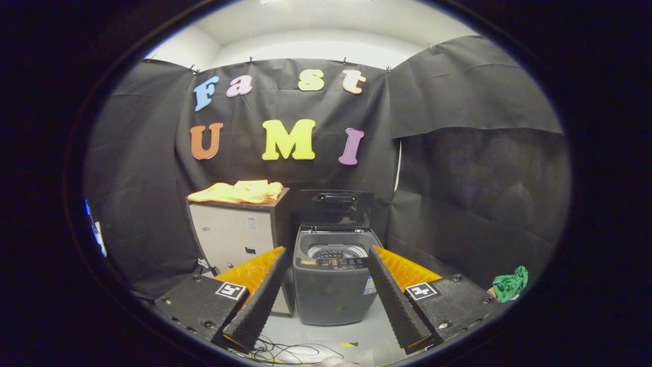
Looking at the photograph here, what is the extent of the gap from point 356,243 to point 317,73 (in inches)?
53.50

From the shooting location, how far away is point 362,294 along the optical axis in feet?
1.82

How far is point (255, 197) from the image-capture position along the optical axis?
0.52 meters

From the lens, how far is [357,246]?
765mm

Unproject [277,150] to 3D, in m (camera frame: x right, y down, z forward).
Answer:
(-0.362, -0.279, 1.060)

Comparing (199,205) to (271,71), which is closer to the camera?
(199,205)

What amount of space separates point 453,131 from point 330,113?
0.81 m

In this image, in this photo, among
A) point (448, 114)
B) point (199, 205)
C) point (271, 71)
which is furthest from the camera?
point (271, 71)

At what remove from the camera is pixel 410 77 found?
0.77 m

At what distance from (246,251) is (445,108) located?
1.19 meters

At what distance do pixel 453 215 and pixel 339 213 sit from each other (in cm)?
62.8

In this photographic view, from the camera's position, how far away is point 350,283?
0.53 m

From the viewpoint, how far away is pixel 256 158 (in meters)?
1.05

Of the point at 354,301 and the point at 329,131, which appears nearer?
the point at 354,301

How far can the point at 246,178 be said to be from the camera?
1.07 meters

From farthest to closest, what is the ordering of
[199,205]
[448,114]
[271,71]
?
[271,71] → [448,114] → [199,205]

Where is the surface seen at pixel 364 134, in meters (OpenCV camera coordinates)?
(0.247, -0.431, 1.132)

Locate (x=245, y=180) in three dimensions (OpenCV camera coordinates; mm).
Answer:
(-614, -45, 1074)

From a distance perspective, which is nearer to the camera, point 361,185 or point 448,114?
point 448,114

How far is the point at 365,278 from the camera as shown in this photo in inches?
20.77

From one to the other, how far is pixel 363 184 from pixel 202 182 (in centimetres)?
126.3

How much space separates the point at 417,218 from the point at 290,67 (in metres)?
1.56

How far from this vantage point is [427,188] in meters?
0.87
